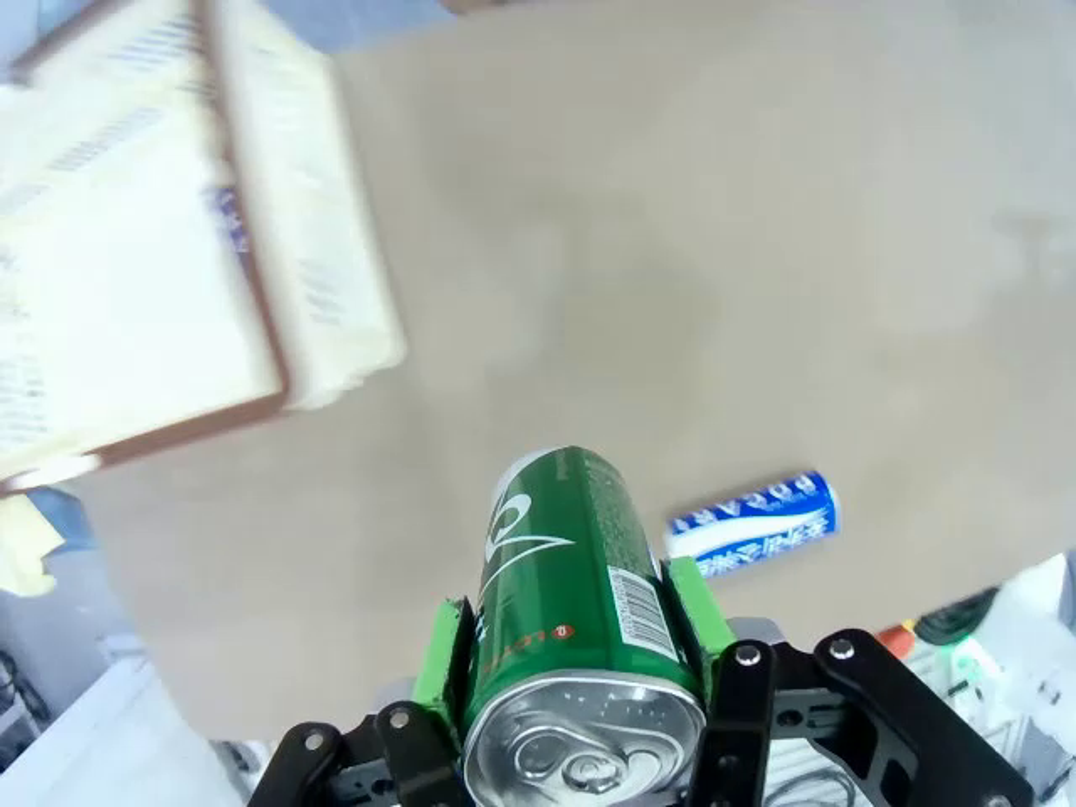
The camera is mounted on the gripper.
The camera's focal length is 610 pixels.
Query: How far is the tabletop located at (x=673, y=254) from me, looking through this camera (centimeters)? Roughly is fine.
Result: Roughly 43 centimeters from the viewpoint.
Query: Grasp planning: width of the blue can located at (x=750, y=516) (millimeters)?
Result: Looks like 54 millimeters.
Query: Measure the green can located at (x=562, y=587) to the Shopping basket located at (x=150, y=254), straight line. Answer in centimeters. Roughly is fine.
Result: Close to 49 centimeters.
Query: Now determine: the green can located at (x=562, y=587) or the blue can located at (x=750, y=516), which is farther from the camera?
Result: The farther one is the blue can.
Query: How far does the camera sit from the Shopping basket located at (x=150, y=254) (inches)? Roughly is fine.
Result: The Shopping basket located at (x=150, y=254) sits about 17 inches away.
